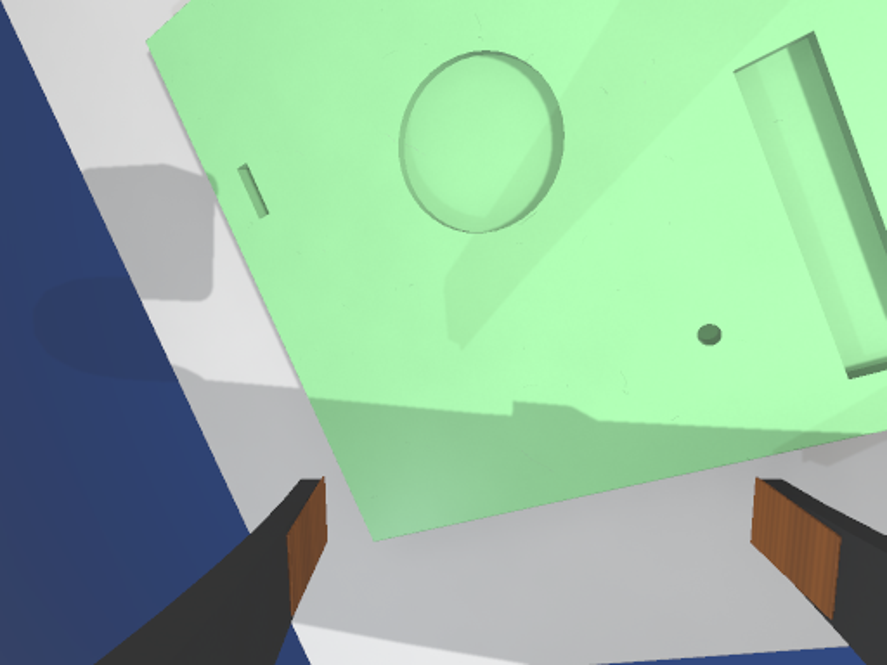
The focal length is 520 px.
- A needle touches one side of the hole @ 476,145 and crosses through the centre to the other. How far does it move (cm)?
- 4.7 cm.
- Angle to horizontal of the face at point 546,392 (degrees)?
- 0 degrees.
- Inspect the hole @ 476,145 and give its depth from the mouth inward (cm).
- 0.4 cm.
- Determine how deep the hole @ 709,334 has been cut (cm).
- 0.7 cm.
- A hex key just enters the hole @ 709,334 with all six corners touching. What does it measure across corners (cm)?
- 0.6 cm.
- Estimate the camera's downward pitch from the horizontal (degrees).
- 66 degrees.
